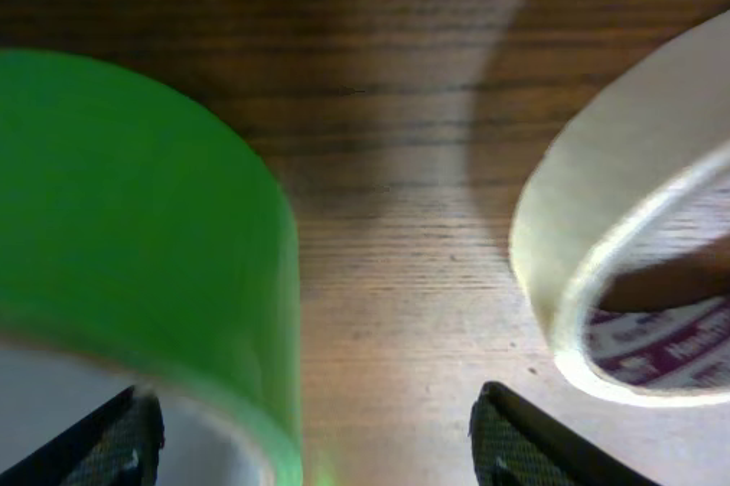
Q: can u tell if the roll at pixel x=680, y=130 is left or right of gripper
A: right
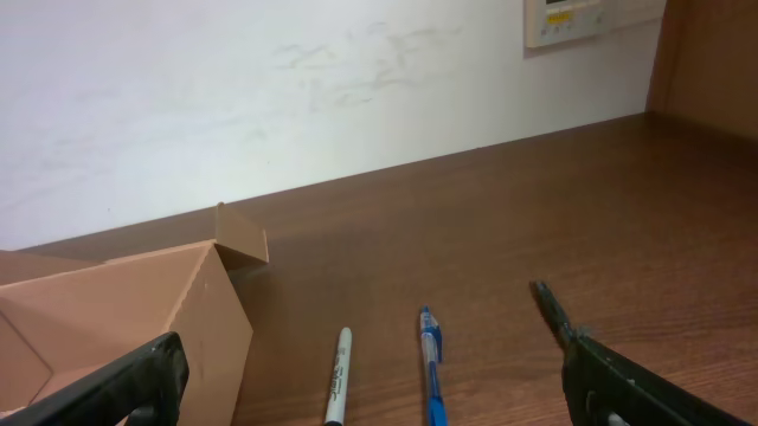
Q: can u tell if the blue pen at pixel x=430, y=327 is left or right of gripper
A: right
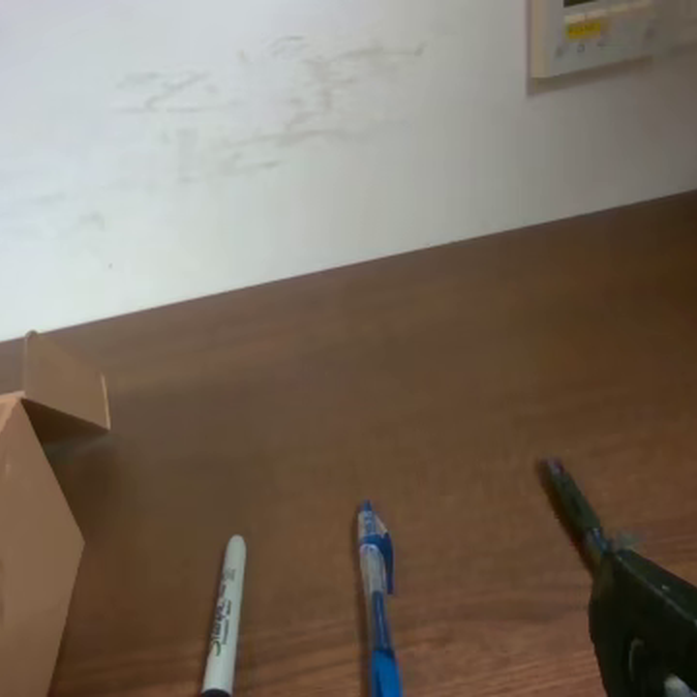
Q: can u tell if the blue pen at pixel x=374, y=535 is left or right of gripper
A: right
